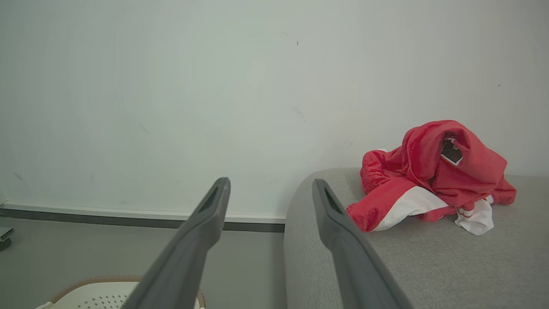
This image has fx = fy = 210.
Query: Give me the range from the camera to the grey seat located at (x=428, y=266). Measure in inches. No need to be exact.
Result: 10 inches
Query: How much is the distance from the point at (x=145, y=204) to the cream basket located at (x=95, y=293) (inches)? No need to be exact.
Result: 13 inches
Query: Which is the more distant of the cream basket located at (x=95, y=293) and the red clothing located at (x=432, y=180)?
Result: The cream basket
Query: If I drew a straight line from the point at (x=224, y=143) to the point at (x=494, y=263), how long would it be (inches)? No need to be exact.
Result: 23 inches
Query: Depth of the point at (x=478, y=181) from the viewer (inches)? No need to be exact.
Result: 10 inches
Query: between the point at (x=339, y=189) and the point at (x=322, y=25) which is further from camera
Result: The point at (x=322, y=25)
Query: The point at (x=494, y=263) is how far from the camera (inches)? No need to be exact.
Result: 9 inches
